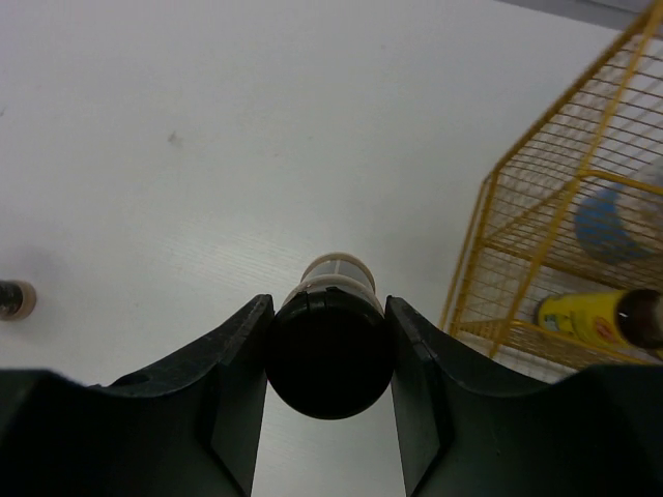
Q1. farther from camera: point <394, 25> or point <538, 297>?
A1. Point <394, 25>

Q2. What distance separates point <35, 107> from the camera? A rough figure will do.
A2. 433 mm

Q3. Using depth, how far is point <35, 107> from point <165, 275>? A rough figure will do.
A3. 240 mm

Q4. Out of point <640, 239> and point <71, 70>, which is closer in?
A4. Point <640, 239>

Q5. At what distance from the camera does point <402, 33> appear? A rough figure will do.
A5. 444 mm

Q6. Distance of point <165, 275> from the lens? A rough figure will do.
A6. 395 mm

